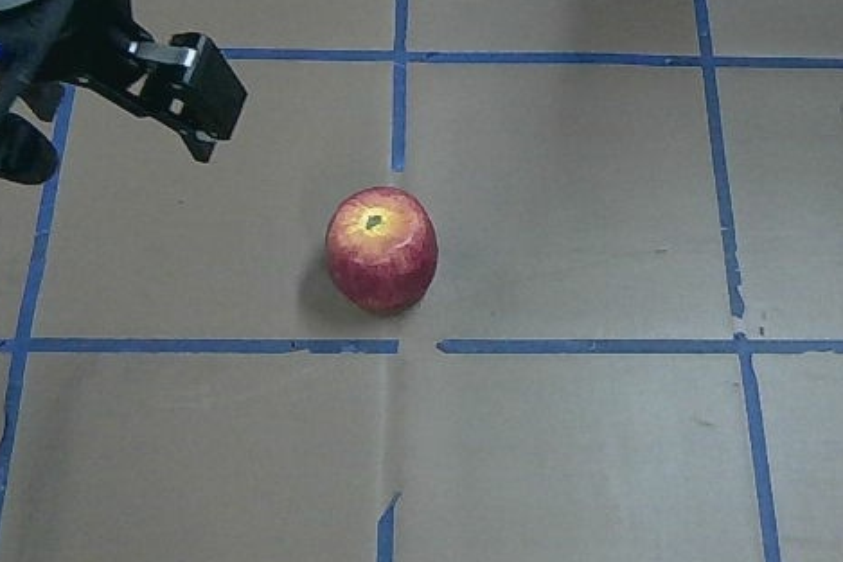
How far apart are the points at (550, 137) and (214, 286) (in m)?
0.268
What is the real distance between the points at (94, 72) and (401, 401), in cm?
34.0
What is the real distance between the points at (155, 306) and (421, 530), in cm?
23.9
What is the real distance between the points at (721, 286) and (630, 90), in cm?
17.1
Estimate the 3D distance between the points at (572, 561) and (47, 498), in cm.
33.4
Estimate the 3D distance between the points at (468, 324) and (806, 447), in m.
0.240
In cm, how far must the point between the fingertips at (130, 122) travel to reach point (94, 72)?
9.3
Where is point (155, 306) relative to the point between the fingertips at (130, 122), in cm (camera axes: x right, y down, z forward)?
-3.5, 12.0, 17.9
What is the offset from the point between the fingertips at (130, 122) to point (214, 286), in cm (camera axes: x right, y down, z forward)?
0.3, 10.8, 19.0
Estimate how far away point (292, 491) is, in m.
0.801
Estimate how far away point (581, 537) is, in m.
0.797
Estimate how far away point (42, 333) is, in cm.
84.5
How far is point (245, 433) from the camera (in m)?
0.818
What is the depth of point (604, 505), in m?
0.802
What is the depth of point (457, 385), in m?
0.838
